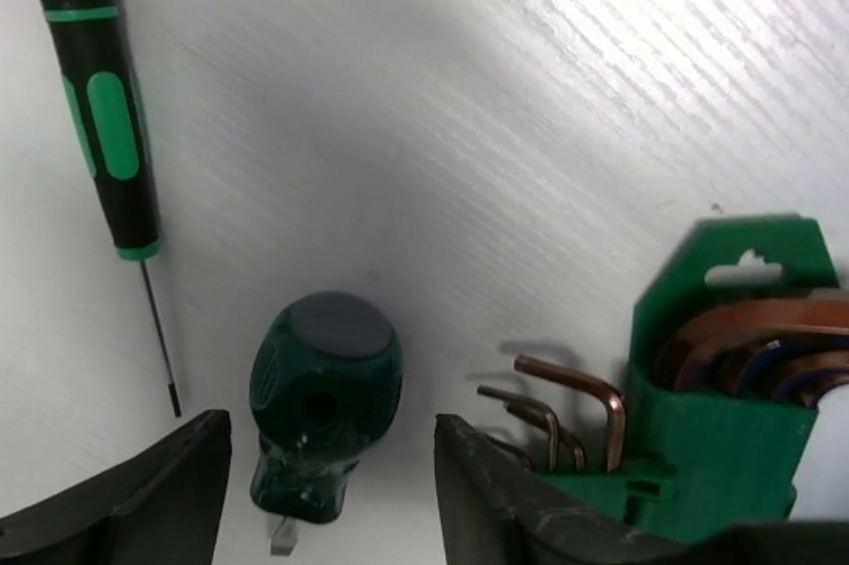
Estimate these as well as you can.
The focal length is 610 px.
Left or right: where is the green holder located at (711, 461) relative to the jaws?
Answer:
right
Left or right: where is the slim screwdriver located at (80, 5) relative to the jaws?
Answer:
left
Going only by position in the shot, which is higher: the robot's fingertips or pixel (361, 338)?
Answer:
pixel (361, 338)
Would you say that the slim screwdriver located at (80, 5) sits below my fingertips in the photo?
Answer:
no
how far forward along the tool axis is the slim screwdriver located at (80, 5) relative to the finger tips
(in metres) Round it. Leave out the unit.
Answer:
0.04
